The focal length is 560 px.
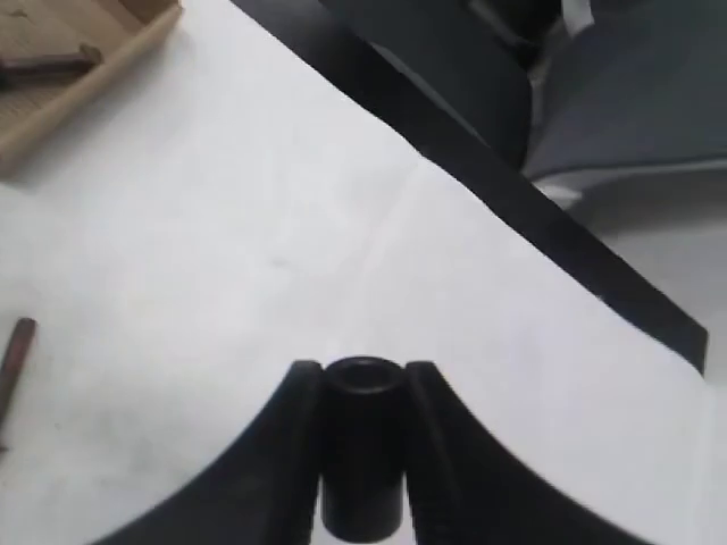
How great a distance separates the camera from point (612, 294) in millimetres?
545

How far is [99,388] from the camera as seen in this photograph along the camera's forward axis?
12.12 inches

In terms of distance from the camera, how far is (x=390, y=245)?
431 millimetres

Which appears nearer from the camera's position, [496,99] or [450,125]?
[450,125]

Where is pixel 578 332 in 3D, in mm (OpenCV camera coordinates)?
(193, 76, 503)

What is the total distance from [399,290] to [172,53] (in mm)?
233

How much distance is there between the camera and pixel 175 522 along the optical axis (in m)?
0.063

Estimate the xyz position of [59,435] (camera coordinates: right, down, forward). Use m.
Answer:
(-0.159, 0.098, 0.293)

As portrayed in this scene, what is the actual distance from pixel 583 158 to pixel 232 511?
738 mm

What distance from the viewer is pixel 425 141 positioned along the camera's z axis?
1.589ft

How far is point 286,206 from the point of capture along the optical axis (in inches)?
15.64

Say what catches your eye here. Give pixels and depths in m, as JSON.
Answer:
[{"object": "cardboard box", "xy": [85, 85], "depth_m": 0.310}, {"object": "sleeve", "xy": [364, 444], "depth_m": 0.106}]

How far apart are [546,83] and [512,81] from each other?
0.211 ft

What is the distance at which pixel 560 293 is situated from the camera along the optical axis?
50.6 centimetres

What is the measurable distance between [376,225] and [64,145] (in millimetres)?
216

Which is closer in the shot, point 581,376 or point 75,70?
point 75,70

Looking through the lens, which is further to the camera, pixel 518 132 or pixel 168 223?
pixel 518 132

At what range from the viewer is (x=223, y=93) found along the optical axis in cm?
39.8
